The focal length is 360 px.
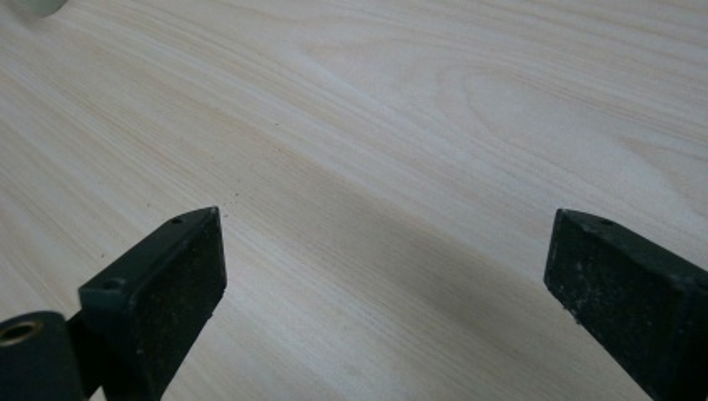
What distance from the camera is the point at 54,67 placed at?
253 mm

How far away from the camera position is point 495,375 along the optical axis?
0.143 meters

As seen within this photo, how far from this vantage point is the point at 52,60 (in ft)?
0.841

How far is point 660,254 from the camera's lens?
0.070 m

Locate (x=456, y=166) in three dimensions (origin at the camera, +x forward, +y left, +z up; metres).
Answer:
(0.166, -0.048, 0.016)

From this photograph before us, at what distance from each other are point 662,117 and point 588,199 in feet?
0.151

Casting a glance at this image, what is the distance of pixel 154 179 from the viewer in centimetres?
20.8

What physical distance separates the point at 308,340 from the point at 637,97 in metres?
0.179

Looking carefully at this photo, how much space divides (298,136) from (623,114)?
0.490 ft

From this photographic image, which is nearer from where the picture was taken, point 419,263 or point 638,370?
point 638,370

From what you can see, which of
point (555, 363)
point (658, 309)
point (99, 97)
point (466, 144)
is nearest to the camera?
point (658, 309)

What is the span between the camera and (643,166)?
14.7 centimetres

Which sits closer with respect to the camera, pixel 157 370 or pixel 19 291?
pixel 157 370

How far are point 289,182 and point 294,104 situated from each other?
44mm

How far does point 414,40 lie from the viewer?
187 millimetres

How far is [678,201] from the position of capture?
0.141 metres

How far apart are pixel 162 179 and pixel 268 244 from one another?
0.259 ft

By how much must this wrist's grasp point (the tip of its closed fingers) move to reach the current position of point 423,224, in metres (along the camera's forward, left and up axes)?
(0.051, -0.023, -0.002)

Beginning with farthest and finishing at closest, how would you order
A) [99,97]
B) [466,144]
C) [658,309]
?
[99,97], [466,144], [658,309]

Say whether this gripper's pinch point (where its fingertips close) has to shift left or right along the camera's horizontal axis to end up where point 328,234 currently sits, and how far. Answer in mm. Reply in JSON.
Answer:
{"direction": "left", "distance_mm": 21}

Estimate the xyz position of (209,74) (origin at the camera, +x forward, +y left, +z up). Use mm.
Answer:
(216, 85, 76)

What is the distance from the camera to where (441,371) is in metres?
0.148

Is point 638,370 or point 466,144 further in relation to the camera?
point 466,144

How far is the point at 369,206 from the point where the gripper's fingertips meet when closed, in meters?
0.060

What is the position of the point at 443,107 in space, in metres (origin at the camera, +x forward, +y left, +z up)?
(0.175, -0.044, 0.045)

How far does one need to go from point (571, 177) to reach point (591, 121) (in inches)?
1.08

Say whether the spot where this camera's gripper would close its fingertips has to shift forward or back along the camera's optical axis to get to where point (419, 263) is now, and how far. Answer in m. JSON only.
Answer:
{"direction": "forward", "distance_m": 0.048}
